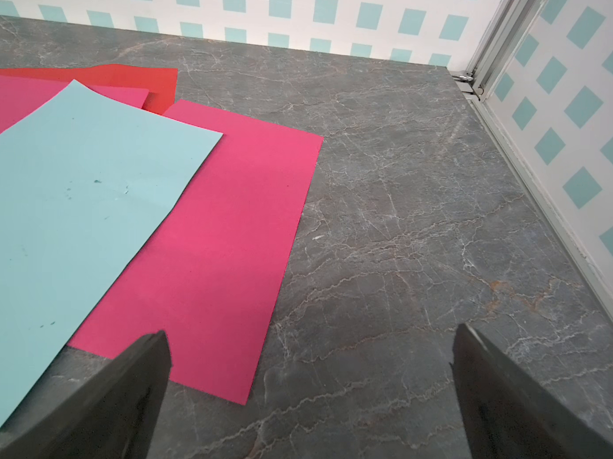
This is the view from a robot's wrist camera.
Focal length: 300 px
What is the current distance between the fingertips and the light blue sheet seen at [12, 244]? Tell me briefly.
Around 0.204 meters to the light blue sheet seen at [12, 244].

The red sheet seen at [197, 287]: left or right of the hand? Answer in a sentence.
I'm going with left.

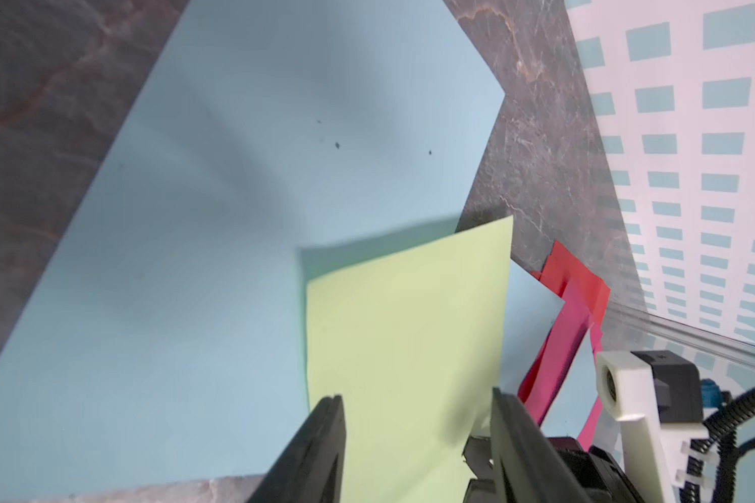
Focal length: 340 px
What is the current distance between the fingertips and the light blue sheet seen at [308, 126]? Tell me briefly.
Around 0.099 meters to the light blue sheet seen at [308, 126].

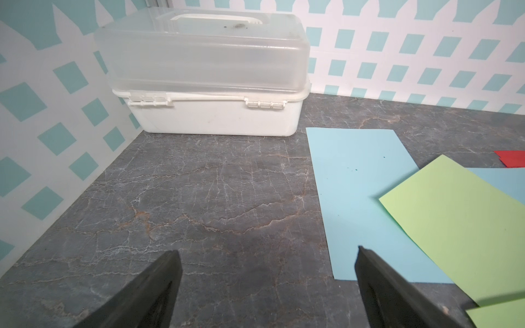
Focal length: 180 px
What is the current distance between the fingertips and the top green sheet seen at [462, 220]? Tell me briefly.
Around 0.242 meters to the top green sheet seen at [462, 220].

